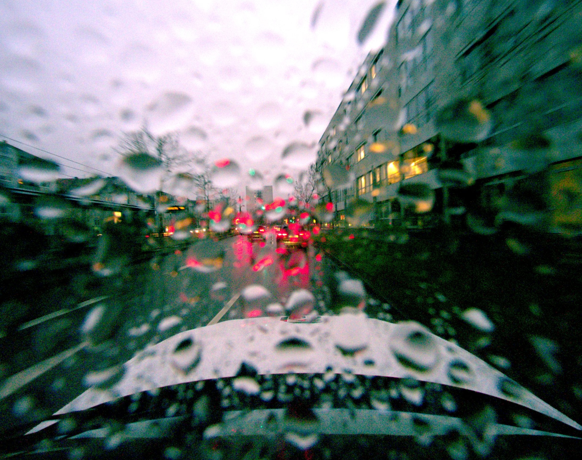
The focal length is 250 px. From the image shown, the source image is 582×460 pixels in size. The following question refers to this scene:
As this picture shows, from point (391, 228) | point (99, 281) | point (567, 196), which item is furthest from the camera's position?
point (391, 228)

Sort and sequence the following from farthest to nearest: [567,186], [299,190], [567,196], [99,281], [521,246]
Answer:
[299,190]
[567,186]
[567,196]
[521,246]
[99,281]

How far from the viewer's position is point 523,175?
1078 cm

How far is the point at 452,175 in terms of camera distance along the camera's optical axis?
48.7ft

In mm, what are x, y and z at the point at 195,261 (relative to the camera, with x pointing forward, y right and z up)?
(11085, -4124, -1344)

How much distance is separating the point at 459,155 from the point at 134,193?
8758cm

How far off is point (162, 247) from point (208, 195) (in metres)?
15.1

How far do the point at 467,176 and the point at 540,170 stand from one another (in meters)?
3.89

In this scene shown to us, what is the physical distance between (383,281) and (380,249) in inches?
183

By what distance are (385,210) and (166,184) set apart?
20686 mm

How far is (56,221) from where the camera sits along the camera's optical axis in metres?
8.26

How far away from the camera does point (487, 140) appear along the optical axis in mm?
5090

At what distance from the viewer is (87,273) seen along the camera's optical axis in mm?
8446

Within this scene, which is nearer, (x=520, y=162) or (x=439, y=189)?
(x=520, y=162)

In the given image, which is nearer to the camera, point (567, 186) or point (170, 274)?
point (170, 274)

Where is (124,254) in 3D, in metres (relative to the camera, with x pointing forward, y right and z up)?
(11.62, -7.52, -1.06)

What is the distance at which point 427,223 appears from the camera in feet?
70.7

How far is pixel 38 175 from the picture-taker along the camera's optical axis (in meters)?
47.0

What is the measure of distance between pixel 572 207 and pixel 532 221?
1308 millimetres

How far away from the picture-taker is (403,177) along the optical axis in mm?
20615

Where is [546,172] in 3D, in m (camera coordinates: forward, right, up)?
(9.82, 10.42, 2.30)

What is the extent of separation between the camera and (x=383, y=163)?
941 inches

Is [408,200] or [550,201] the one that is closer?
[550,201]
